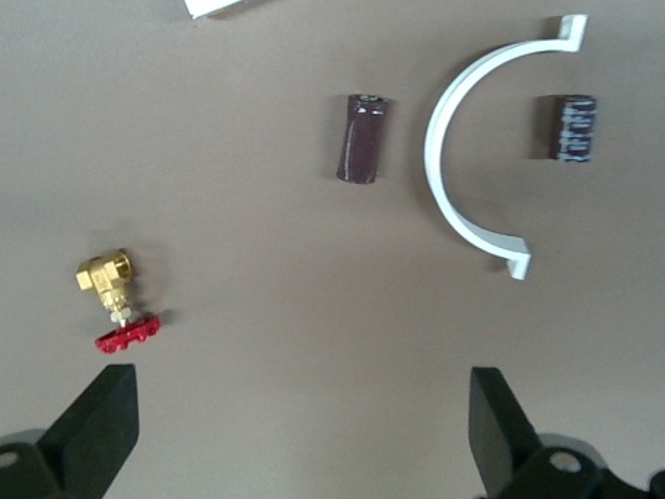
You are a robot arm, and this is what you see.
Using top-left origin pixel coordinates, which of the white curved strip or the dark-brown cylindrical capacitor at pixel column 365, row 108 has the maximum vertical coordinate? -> the white curved strip
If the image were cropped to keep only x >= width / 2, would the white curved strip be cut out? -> no
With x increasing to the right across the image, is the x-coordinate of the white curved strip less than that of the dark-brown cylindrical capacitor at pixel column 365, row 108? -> no
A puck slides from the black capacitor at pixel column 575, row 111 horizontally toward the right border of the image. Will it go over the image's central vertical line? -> no
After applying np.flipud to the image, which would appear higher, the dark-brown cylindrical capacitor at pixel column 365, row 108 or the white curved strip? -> the white curved strip
